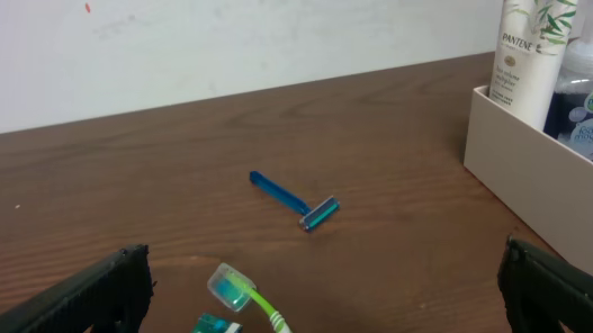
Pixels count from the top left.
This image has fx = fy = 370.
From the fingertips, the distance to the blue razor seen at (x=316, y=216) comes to 0.245 meters.
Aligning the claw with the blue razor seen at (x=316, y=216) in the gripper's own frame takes 0.001 meters left and 0.146 meters down.
